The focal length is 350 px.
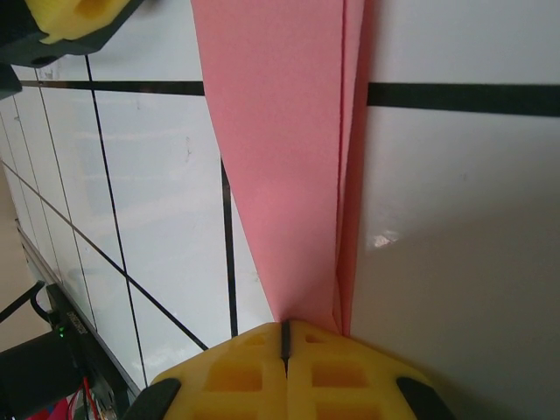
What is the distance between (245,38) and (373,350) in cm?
7.3

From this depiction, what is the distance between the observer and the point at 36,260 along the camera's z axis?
1.578ft

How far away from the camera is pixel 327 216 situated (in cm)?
7.5

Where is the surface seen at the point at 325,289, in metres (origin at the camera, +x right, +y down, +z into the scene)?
(0.011, 0.018, 0.081)

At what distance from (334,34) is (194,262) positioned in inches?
3.67

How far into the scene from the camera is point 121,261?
0.194 meters

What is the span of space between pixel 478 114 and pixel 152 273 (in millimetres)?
151

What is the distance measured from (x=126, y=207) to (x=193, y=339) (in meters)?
0.070

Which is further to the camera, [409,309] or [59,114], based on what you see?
[59,114]

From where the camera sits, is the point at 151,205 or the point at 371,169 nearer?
the point at 371,169

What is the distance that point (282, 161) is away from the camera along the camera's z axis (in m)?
0.079

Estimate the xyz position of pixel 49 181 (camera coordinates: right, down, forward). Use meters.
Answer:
(-0.188, -0.026, 0.279)

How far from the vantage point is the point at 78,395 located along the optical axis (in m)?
0.330

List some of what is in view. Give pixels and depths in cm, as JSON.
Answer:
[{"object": "folded sheet", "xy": [280, 131], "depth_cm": 7.7}]

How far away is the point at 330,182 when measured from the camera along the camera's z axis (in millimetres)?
72

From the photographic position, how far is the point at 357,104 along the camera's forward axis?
0.064 metres

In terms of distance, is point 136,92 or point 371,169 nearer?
point 371,169

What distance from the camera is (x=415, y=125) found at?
0.057 meters
